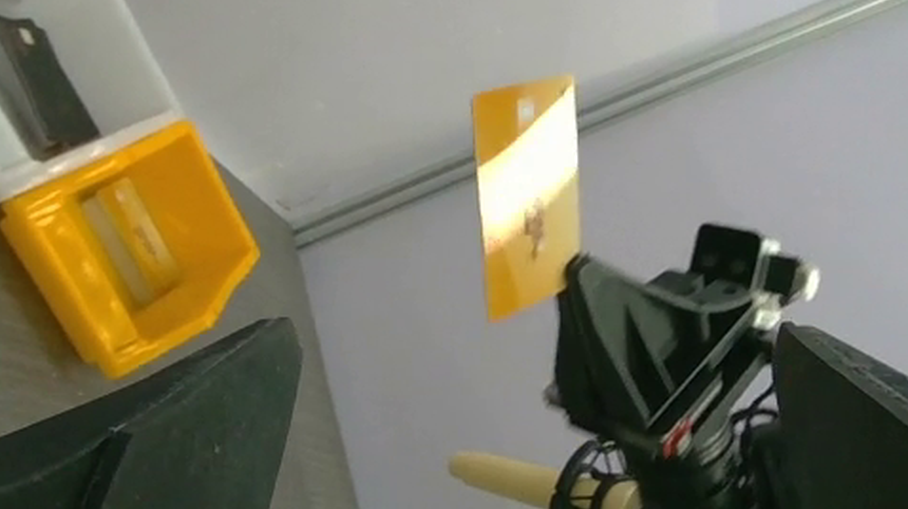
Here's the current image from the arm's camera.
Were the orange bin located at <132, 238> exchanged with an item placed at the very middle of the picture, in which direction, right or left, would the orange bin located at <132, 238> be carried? right
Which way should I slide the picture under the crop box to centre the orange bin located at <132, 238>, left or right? right
